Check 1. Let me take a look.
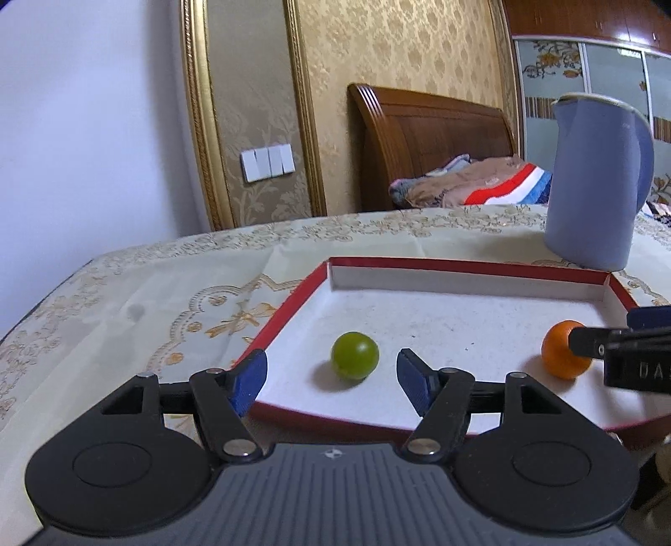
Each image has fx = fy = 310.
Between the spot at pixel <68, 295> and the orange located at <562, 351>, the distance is 0.676 m.
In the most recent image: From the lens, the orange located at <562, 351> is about 0.169 m away.
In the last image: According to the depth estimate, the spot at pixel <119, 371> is 0.243 m from the camera.
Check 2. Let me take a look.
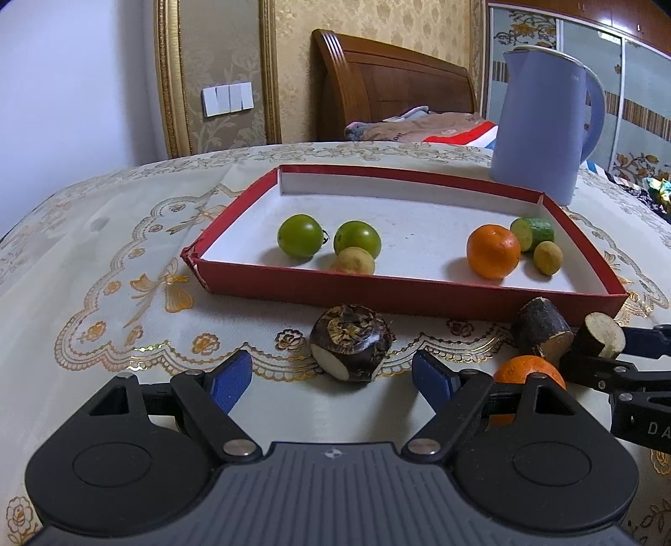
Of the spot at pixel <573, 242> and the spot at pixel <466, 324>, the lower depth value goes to the spot at pixel <466, 324>.
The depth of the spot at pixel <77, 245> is 0.280 m.
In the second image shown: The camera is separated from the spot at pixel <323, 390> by 0.153 m.
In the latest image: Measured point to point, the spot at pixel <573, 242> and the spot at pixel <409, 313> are 0.197 m apart.
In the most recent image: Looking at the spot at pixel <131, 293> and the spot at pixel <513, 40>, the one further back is the spot at pixel <513, 40>.
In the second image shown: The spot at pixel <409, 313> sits 0.193 m from the camera.
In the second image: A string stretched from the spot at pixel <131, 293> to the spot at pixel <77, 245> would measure 0.164 m.
